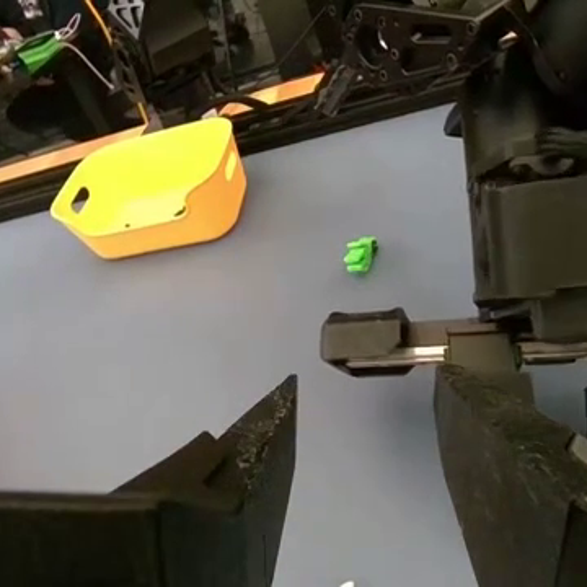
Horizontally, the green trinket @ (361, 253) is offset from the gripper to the right.
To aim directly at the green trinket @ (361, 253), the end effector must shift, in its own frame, down.
